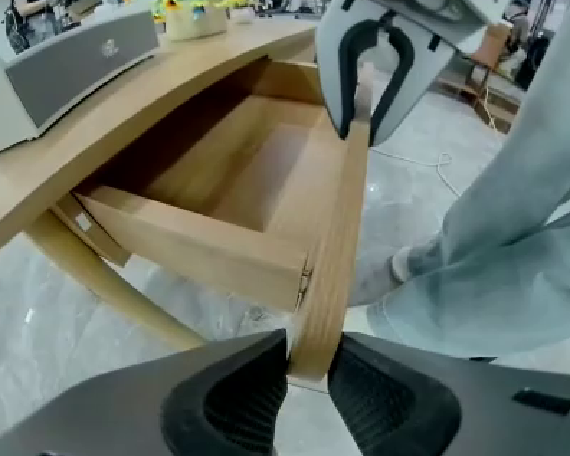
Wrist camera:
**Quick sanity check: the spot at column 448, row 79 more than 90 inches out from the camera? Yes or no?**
no

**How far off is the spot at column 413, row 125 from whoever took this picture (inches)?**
39.3 inches

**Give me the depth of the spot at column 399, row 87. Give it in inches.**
5.0 inches

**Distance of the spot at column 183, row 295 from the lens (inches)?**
19.8 inches

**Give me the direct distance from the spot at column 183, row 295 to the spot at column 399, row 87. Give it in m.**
0.568 metres

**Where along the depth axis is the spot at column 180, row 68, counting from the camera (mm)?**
182 millimetres

